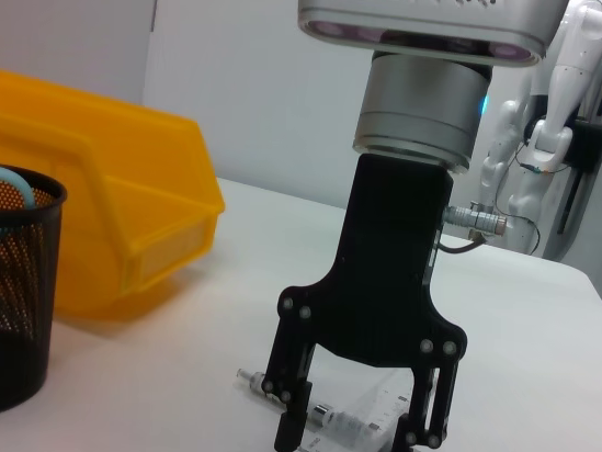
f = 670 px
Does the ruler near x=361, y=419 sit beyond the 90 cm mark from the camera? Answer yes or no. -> No
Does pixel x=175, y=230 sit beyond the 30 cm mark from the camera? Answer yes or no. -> Yes
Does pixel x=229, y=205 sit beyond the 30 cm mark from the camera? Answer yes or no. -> Yes
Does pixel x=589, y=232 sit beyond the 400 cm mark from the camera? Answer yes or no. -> No
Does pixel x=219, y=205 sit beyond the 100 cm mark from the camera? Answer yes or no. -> No
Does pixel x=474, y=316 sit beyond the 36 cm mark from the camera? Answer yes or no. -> Yes
